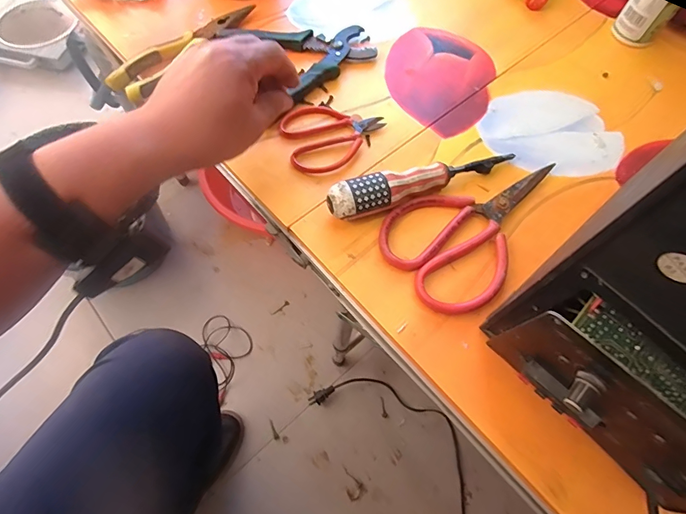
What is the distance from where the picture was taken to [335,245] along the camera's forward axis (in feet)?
1.174

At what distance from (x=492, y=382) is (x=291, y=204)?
0.742ft

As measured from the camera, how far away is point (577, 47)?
0.479 meters

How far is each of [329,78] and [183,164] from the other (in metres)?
0.221

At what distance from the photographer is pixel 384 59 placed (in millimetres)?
460

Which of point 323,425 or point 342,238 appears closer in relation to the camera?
point 342,238

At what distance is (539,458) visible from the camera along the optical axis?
29.3 centimetres

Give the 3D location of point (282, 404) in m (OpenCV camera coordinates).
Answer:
(-0.118, 0.288, 0.803)

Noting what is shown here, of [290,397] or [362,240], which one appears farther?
[290,397]

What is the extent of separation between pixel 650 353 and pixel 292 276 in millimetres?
771

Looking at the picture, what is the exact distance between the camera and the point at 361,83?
0.446m

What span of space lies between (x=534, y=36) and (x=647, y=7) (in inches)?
4.47

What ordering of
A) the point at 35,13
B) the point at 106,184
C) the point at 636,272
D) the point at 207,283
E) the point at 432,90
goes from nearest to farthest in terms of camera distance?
the point at 636,272 < the point at 106,184 < the point at 432,90 < the point at 207,283 < the point at 35,13

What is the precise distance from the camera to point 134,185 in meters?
0.273

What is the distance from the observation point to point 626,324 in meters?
0.216

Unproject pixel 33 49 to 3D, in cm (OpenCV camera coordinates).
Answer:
(-88.4, -59.4, 115.0)

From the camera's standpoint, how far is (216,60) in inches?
11.21

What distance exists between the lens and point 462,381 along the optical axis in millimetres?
314

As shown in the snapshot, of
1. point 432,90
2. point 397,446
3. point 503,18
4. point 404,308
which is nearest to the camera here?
point 404,308

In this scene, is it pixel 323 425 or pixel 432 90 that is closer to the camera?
pixel 432 90

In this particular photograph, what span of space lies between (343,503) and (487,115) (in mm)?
687

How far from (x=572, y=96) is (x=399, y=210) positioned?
9.99 inches

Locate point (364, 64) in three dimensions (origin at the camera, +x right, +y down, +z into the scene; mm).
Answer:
(24, -219, 456)
